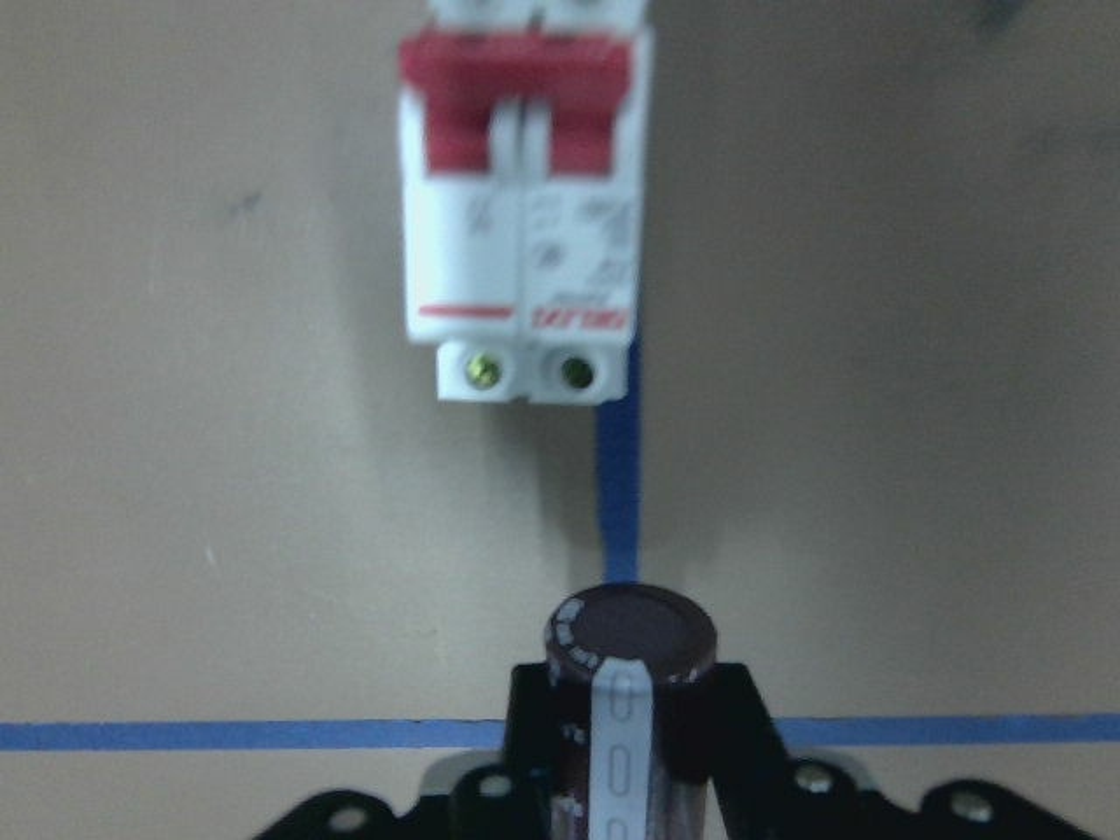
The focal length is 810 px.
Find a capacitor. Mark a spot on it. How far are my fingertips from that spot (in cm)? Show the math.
Where the fingertips would meet: pixel (627, 713), depth: about 16.0 cm
Capacitor: pixel (627, 646), depth: about 14.2 cm
Ahead = object depth - fingertip depth = 14.2 - 16.0 = -1.8 cm
Right of the fingertips: about -0.1 cm
Down from the fingertips: about -1.8 cm
Total distance = sqrt(ahead^2 + right^2 + down^2) = sqrt((-1.8)^2 + (-0.1)^2 + (-1.8)^2) = 2.5 cm
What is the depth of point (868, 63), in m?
0.16
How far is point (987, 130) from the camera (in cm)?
16.5
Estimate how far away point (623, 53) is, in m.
0.14
